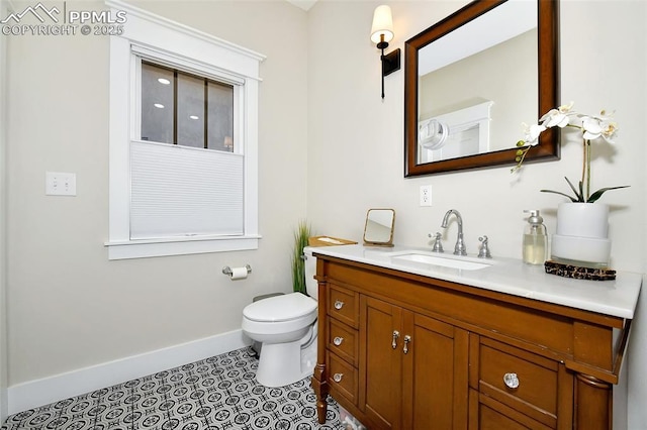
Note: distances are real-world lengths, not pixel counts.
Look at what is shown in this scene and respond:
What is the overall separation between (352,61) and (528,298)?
6.14 feet

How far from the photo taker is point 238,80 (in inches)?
85.4

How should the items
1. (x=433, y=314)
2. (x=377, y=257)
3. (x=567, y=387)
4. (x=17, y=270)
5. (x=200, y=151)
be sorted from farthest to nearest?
(x=200, y=151)
(x=17, y=270)
(x=377, y=257)
(x=433, y=314)
(x=567, y=387)

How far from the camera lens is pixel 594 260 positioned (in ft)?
2.77

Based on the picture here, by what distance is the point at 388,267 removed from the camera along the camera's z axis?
40.6 inches

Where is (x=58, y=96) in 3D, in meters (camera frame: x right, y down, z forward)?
(-1.45, -0.65, 1.55)

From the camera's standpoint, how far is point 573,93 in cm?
104

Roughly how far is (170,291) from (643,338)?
7.45 feet

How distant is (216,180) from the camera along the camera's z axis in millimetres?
2088

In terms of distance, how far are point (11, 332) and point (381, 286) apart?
1904mm

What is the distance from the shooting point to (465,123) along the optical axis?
136 cm

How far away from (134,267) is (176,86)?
1.26m

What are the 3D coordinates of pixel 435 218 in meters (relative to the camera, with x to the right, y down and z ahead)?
(0.59, 0.02, 1.49)

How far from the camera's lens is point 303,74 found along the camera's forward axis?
2484mm

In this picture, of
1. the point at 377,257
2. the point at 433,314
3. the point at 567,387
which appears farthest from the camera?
the point at 377,257

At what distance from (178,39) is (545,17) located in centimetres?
204

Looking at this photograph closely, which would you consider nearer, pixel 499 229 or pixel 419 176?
pixel 499 229

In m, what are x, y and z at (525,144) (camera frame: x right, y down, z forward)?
(0.77, -0.27, 1.08)

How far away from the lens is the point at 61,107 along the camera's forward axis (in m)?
1.56

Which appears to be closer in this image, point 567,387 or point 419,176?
point 567,387

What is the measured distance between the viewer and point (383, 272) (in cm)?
107

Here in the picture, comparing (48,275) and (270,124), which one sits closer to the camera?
(48,275)

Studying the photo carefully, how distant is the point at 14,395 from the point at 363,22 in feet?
9.68
